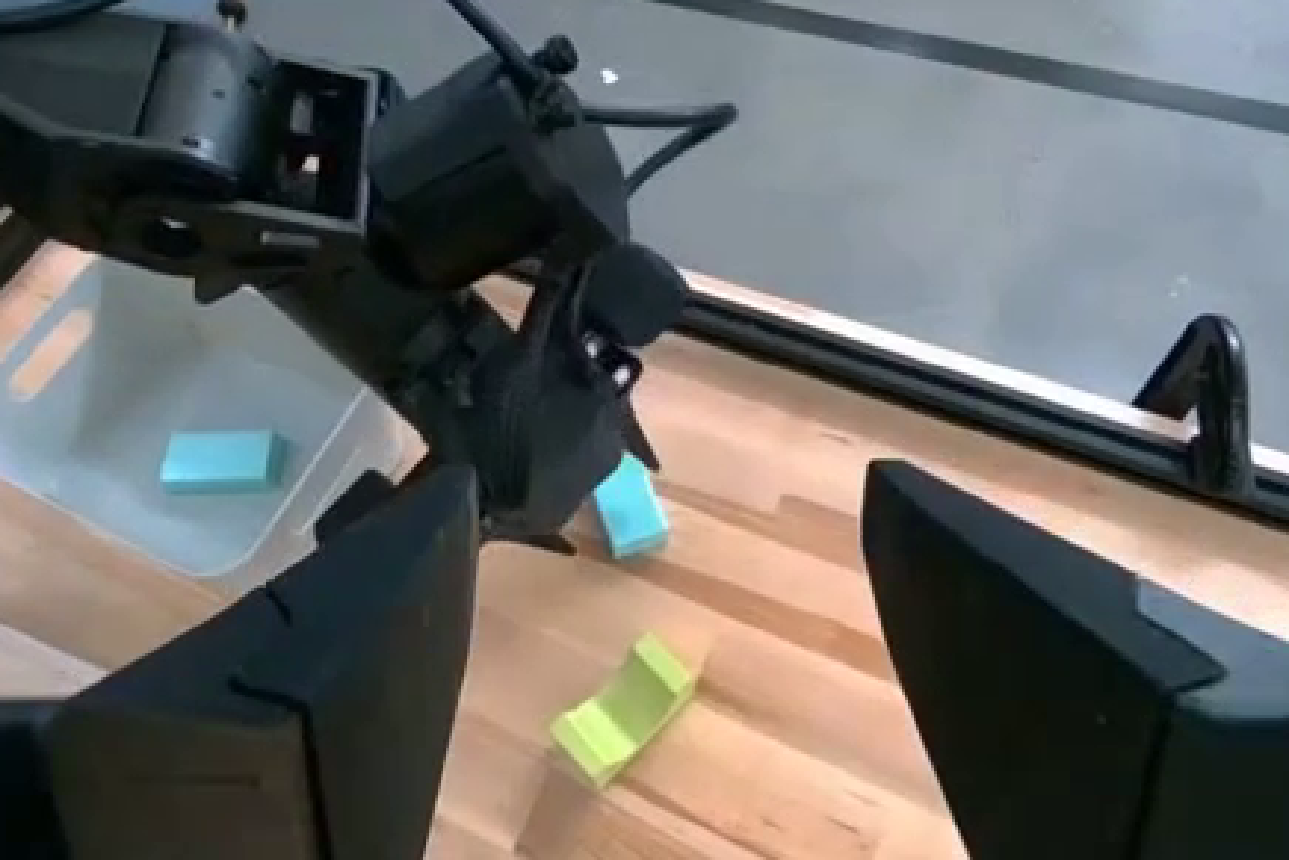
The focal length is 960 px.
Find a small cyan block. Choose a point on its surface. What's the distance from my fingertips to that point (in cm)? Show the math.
Where the fingertips would meet: pixel (687, 498), depth: about 10.9 cm
Small cyan block: pixel (223, 462), depth: about 52.0 cm
Ahead = object depth - fingertip depth = 52.0 - 10.9 = 41.1 cm
Right of the fingertips: about -21.2 cm
Down from the fingertips: about 5.1 cm
Total distance = sqrt(ahead^2 + right^2 + down^2) = sqrt(41.1^2 + (-21.2)^2 + 5.1^2) = 46.5 cm
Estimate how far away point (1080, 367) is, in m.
1.477
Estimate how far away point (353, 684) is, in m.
0.064
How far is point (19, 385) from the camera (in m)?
0.518
